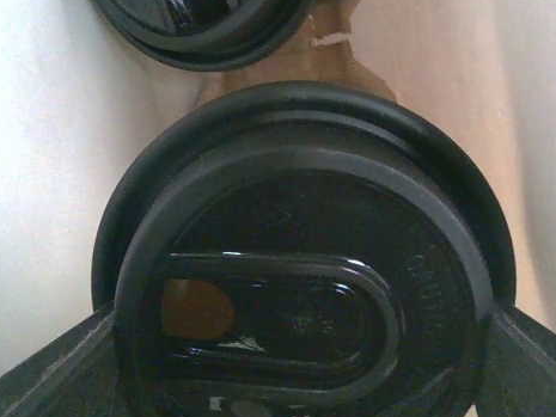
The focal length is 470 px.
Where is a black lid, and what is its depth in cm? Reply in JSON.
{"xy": [304, 221], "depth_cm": 8.4}
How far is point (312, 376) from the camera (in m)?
0.090
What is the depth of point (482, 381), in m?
0.092
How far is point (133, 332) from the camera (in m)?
0.084
